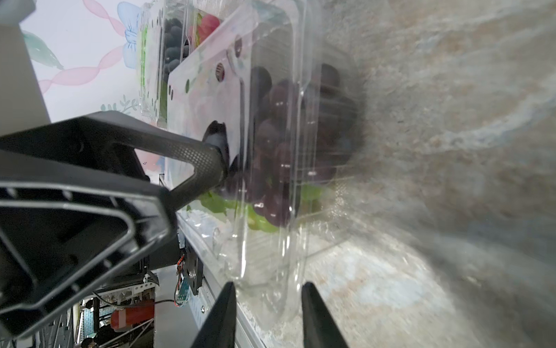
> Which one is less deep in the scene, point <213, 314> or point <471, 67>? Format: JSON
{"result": "point <213, 314>"}
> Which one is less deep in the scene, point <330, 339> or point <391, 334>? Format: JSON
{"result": "point <330, 339>"}
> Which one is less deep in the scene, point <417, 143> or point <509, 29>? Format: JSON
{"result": "point <509, 29>"}
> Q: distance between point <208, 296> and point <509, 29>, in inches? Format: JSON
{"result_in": 17.7}
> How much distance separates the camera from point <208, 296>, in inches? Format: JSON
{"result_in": 15.8}
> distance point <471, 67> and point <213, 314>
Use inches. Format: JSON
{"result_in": 5.4}
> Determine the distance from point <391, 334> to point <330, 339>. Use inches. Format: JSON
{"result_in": 3.8}
